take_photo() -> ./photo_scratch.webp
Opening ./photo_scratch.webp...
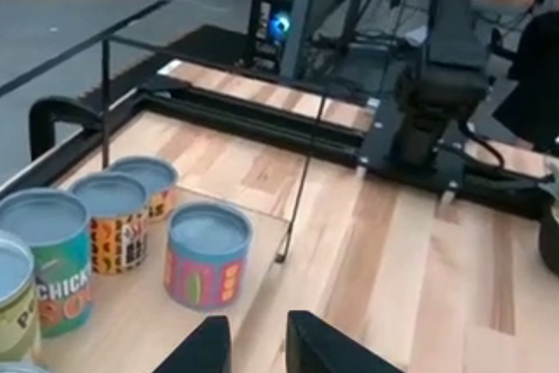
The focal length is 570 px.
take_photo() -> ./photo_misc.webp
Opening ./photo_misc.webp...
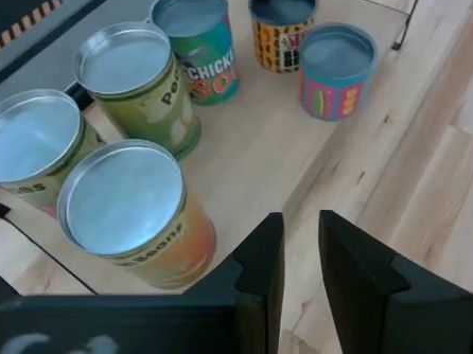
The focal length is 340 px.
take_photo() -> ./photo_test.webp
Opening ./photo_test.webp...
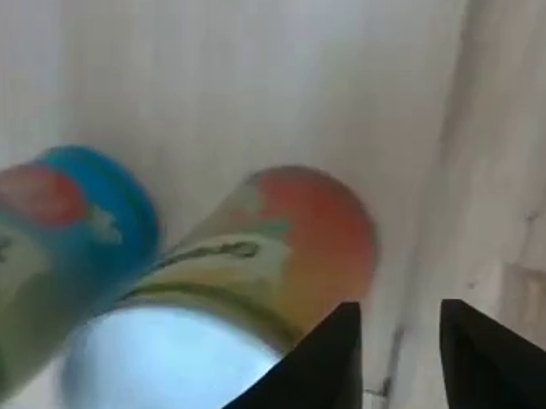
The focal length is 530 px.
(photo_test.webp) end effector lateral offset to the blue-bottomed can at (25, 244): left: 10.9 centimeters
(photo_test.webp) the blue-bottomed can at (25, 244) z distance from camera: 15.8 centimeters
